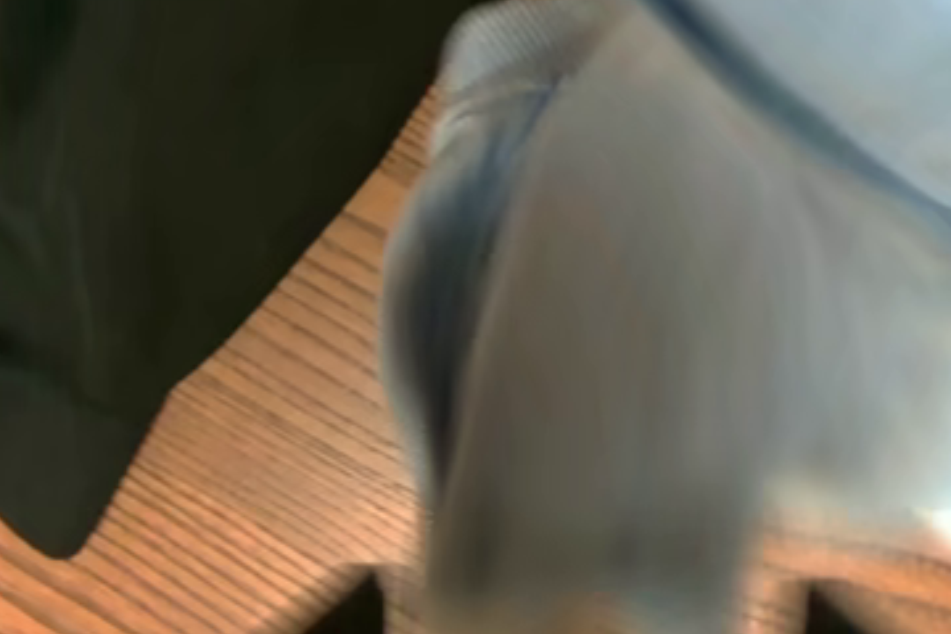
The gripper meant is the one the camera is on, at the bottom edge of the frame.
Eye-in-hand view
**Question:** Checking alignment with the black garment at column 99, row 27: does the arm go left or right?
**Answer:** Left

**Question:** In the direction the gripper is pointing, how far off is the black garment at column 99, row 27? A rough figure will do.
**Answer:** Around 6 inches

